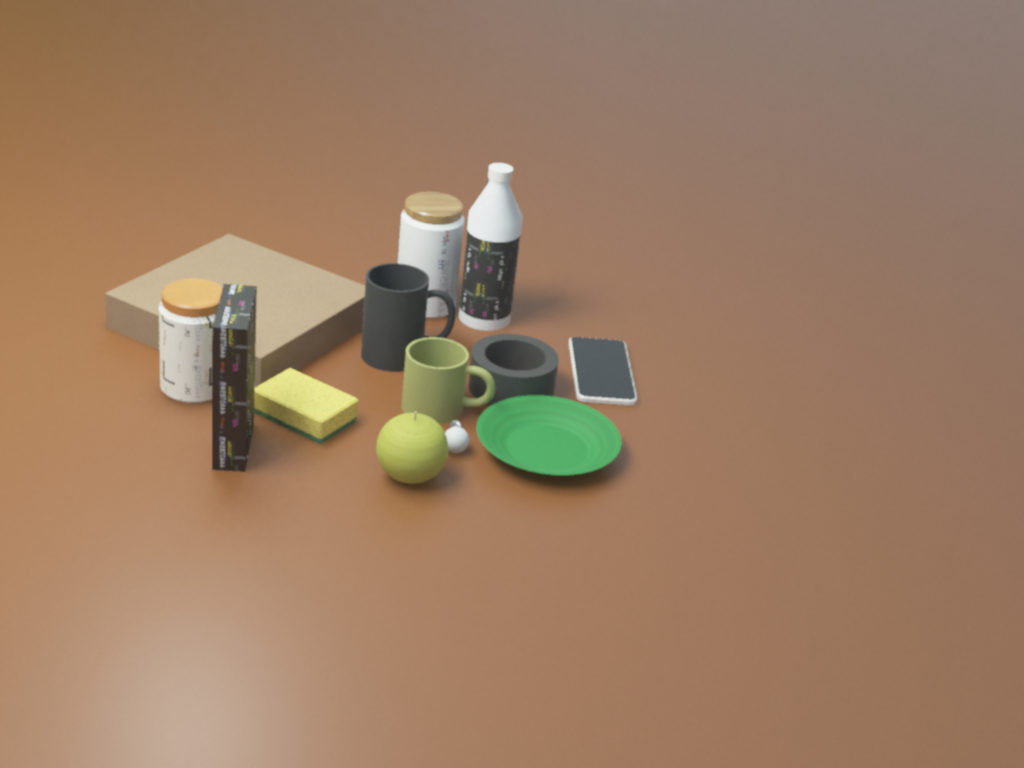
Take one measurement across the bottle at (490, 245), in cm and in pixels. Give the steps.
True span ≈ 6.7 cm
Opposite edges: (466, 243), (518, 249)
Span in pixels = sqrt((518 - 466)^2 + (249 - 243)^2) = 52 px
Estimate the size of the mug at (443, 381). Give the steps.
True span ≈ 10.5 cm
Opposite edges: (404, 378), (494, 385)
Span in pixels = sqrt((494 - 404)^2 + (385 - 378)^2) = 90 px
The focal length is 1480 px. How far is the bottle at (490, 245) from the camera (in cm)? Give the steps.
Distance from the camera = focal length * true span / span in pixels = 1480 * 6.7 / 52 = 190.7 cm
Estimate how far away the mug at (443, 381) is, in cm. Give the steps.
Distance from the camera = focal length * true span / span in pixels = 1480 * 10.5 / 90 = 172.7 cm
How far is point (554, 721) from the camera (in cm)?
133.0
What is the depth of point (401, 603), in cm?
144.9
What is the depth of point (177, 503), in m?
1.551
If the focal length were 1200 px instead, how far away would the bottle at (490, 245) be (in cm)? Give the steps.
Distance from the camera = focal length * true span / span in pixels = 1200 * 6.7 / 52 = 154.6 cm
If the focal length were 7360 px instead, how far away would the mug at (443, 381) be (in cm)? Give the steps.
Distance from the camera = focal length * true span / span in pixels = 7360 * 10.5 / 90 = 858.7 cm
